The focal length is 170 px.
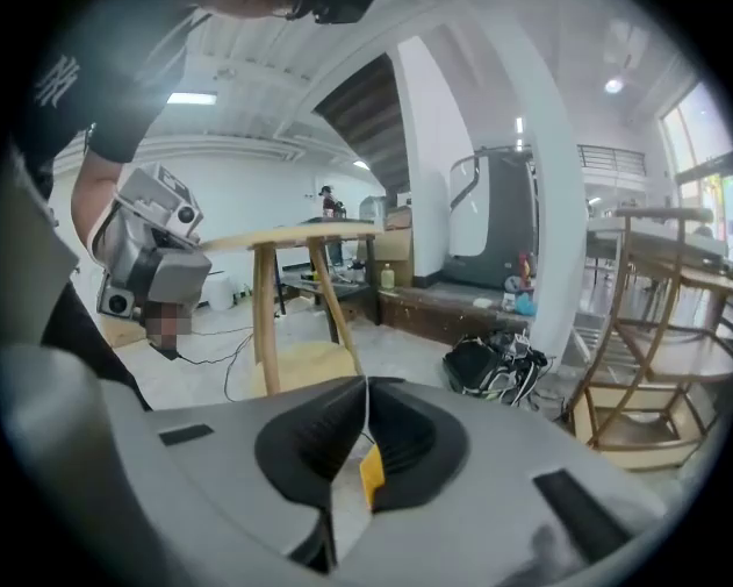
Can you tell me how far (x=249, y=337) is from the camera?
1.364 metres

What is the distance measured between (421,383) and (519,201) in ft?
4.381

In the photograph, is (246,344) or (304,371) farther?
(246,344)

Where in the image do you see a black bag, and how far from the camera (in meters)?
[494,365], 0.548 meters

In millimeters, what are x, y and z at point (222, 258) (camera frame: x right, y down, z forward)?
(-2352, -569, 2413)

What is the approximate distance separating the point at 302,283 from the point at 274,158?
9.413ft

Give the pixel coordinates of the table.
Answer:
(300,238)

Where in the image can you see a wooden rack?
(656, 342)

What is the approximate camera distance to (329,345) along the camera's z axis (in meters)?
0.726

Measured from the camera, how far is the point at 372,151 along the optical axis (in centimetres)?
239.3

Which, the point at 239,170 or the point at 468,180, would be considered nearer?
the point at 468,180

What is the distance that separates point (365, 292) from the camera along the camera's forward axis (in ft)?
4.358

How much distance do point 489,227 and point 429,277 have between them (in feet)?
1.965

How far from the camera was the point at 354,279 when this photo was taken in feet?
5.759

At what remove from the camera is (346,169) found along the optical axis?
3.912 m

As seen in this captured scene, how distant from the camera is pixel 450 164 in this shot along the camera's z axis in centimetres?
161.9

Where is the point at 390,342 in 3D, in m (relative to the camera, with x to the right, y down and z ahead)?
(0.172, 0.343, 1.224)

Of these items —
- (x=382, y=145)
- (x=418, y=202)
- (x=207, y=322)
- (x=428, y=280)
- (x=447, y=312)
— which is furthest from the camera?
(x=382, y=145)

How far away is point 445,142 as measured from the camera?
1.502 metres

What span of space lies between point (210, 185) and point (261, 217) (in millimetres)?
1047
